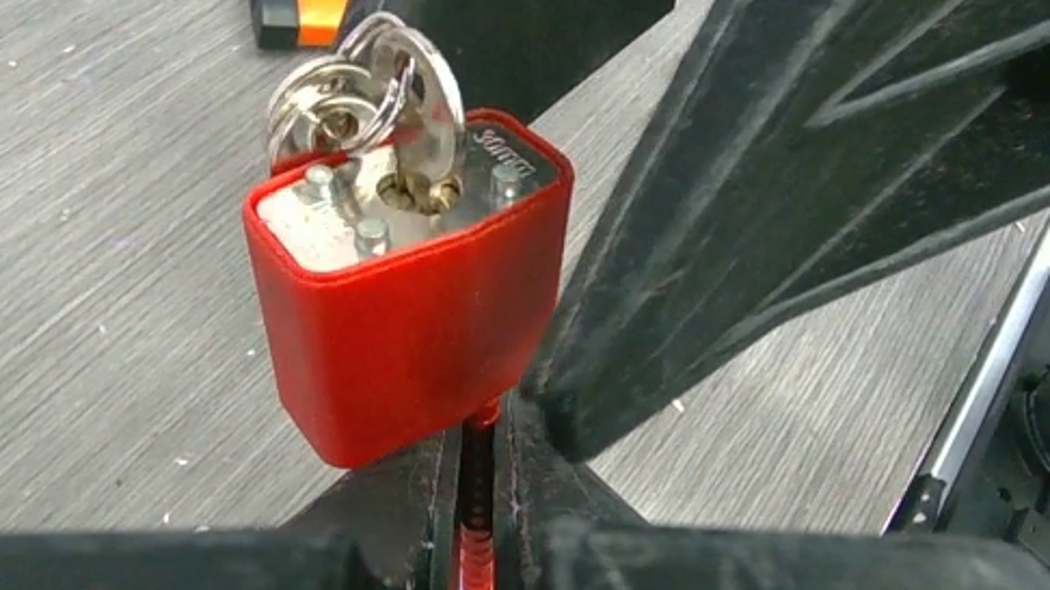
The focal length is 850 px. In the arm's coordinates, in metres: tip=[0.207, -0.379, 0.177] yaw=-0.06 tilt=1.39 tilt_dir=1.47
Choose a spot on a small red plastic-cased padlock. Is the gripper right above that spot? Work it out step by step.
Small red plastic-cased padlock: at (405, 318)
Going straight down, the gripper lands at: (471, 392)
Gap right in the picture ≈ -0.020 m
Gap up in the picture ≈ -0.016 m (measured in the arm's xy plane; from this camera angle, the point appears above the landing spot)
Picture right, in the arm's axes = (cos(yaw), sin(yaw)) = (cos(-0.06), sin(-0.06)) = (0.998, -0.060)
Picture up, in the arm's axes = (-sin(yaw), cos(yaw)) = (0.060, 0.998)
Move = gap right * picture right + gap up * picture up = -0.020 * (0.998, -0.060) + (-0.016) * (0.060, 0.998) = (-0.021, -0.015) m
New position = tip + move = (0.207, -0.379) + (-0.021, -0.015) = (0.186, -0.394) m
Distance to move = sqrt((-0.021)^2 + (-0.015)^2) = 0.026 m
Lined up (within 0.02 m)? 0.026 >= 0.02, so no
